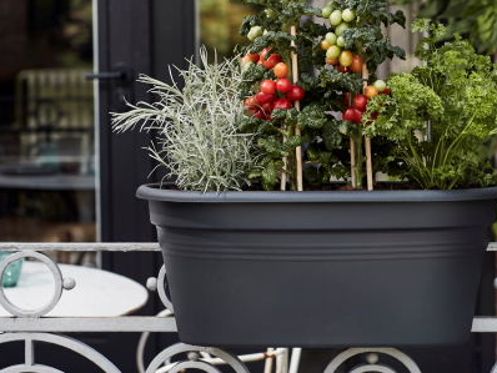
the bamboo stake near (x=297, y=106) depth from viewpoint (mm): 1516
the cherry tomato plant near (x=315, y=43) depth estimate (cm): 157
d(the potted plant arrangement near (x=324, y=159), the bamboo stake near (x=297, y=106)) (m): 0.08
